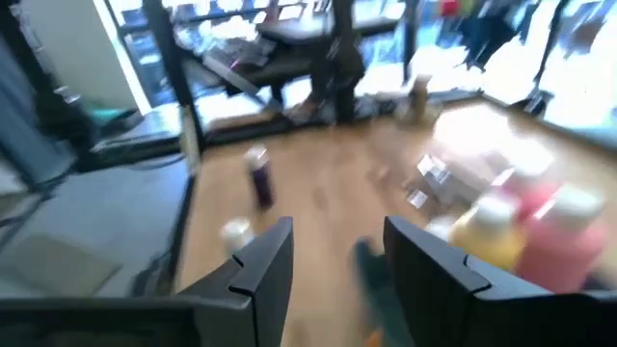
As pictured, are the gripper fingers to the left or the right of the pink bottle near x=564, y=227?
Left

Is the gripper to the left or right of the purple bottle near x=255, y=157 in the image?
Right

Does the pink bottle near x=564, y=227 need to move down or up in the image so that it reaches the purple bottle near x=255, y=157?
Up

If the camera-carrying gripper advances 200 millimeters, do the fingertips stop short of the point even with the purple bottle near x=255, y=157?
Yes

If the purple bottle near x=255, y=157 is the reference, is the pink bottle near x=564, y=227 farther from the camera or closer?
Closer

